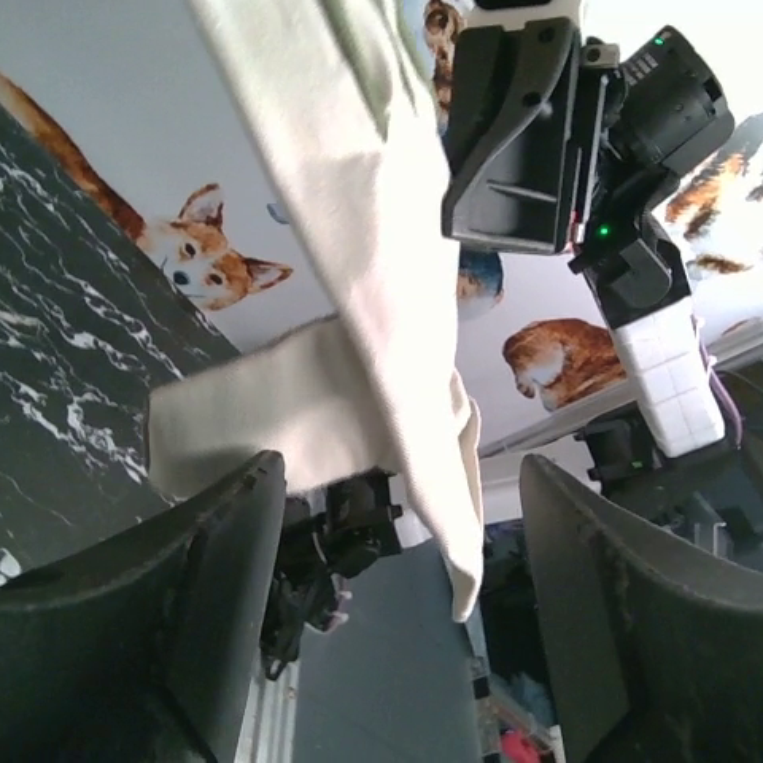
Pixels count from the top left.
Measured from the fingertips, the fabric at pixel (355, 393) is 2.3cm away.
